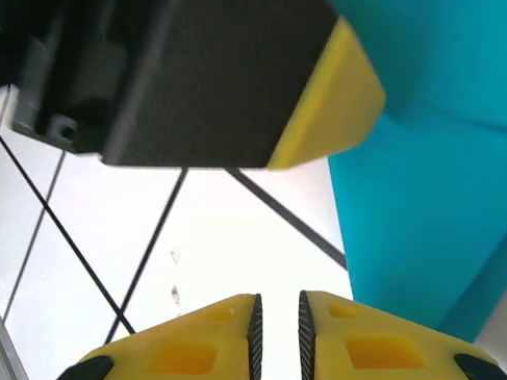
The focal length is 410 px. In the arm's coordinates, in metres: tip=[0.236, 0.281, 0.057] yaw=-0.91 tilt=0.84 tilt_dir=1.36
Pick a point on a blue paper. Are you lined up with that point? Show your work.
Blue paper: pixel (475, 7)
Going straight down, the gripper lands at: (366, 286)
Gap right in the picture ≈ 0.039 m
Gap up in the picture ≈ 0.081 m
Picture right, in the arm's axes = (cos(yaw), sin(yaw)) = (cos(-0.91), sin(-0.91)) = (0.614, -0.790)
Picture up, in the arm's axes = (-sin(yaw), cos(yaw)) = (0.790, 0.614)
Move = gap right × picture right + gap up × picture up = 0.039 × (0.614, -0.790) + 0.081 × (0.790, 0.614) = (0.088, 0.019) m
Goal = tip + move = (0.236, 0.281) + (0.088, 0.019) = (0.324, 0.300) m
Distance to move = √(0.088² + 0.019²) = 0.090 m
Lined up (within 0.02 m)? 0.090 ≥ 0.02, so no
